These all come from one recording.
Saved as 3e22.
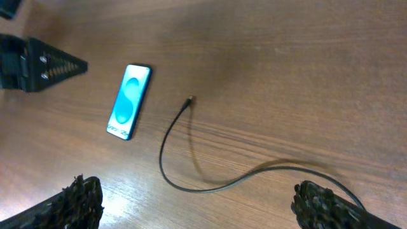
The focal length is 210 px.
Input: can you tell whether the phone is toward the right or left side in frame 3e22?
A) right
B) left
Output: B)
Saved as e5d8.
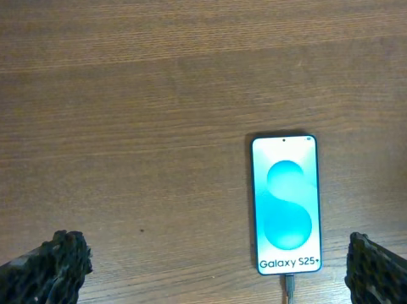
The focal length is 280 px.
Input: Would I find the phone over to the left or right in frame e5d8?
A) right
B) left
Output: A)
